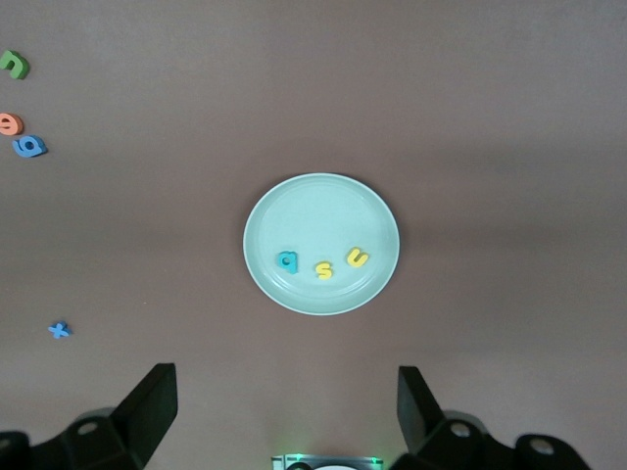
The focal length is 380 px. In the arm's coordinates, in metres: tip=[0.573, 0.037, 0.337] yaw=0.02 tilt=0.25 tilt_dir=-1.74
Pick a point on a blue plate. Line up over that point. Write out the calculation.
Blue plate: pixel (316, 217)
Going straight down, the gripper lands at: (316, 189)
Offset right in the image: about 0.000 m
Offset up in the image: about -0.038 m
Image right, in the arm's axes = (cos(yaw), sin(yaw)) = (cos(0.02), sin(0.02)) = (1.000, 0.020)
Image up, in the arm's axes = (-sin(yaw), cos(yaw)) = (-0.020, 1.000)
Move = offset right * image right + offset up * image up = 0.000 * (1.000, 0.020) + (-0.038) * (-0.020, 1.000) = (0.001, -0.038) m
Target = tip + move = (0.573, 0.037) + (0.001, -0.038) = (0.574, -0.001) m
Distance to move = sqrt(0.001^2 + (-0.038)^2) = 0.038 m
Lined up before the move (within 0.02 m)? 0.038 >= 0.02, so no
